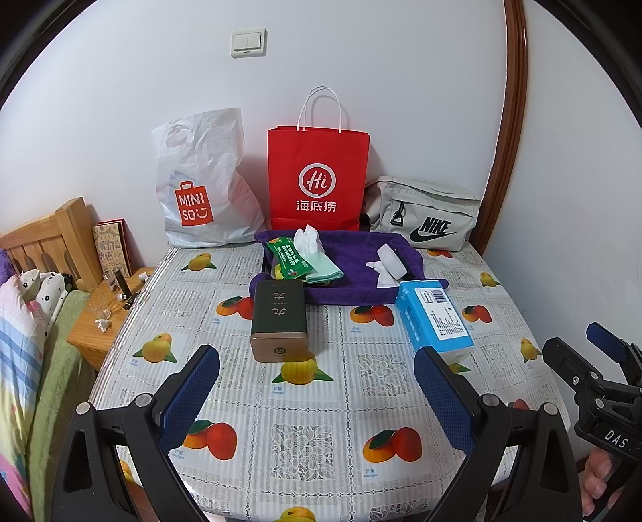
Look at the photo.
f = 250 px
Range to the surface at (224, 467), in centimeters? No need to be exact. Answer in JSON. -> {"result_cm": 22}
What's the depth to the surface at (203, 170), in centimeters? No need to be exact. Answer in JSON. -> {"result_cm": 43}
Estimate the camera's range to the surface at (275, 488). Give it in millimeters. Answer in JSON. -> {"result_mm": 213}
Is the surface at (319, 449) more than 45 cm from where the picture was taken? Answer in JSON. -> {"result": false}
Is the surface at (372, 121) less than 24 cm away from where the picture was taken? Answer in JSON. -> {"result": false}
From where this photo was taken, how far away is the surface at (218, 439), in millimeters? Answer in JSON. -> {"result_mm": 253}
